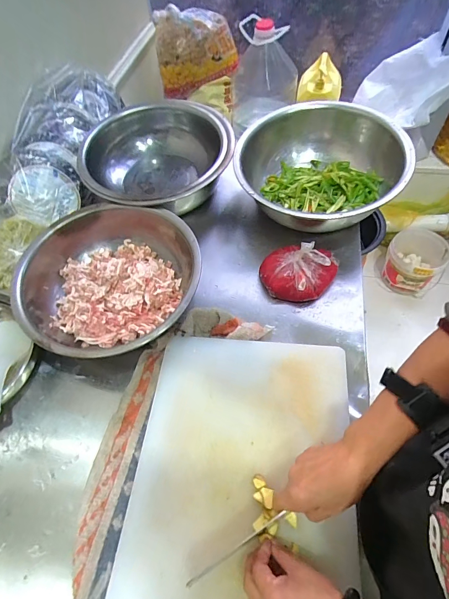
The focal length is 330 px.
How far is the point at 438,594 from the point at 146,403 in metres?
0.45

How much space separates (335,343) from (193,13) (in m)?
1.53

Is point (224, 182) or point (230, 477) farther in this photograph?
point (224, 182)

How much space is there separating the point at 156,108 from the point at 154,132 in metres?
0.06

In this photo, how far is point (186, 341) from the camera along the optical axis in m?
0.61

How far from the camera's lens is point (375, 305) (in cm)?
155.8

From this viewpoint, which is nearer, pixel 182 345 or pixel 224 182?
pixel 182 345

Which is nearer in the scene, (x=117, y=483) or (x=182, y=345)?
(x=117, y=483)

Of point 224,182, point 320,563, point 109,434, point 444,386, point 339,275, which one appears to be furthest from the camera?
point 224,182

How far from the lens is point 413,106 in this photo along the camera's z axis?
1292mm

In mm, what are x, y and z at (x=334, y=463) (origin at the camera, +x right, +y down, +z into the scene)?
(125, 185, 372)

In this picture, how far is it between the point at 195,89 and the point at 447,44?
39.80 inches

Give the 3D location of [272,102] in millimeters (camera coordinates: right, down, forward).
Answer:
(228, -941, 1571)

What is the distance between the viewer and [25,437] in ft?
1.86

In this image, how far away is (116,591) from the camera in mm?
421

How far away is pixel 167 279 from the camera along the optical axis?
685mm

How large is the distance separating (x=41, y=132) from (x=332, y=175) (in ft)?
2.29

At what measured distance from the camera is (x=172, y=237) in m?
0.70

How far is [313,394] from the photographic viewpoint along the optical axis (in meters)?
0.54

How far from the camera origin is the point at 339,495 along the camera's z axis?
1.189ft

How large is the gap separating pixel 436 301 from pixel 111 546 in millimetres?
1578

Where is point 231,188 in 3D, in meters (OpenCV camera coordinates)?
(0.020, -0.294, 0.871)

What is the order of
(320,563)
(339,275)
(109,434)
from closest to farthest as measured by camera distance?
(320,563) < (109,434) < (339,275)
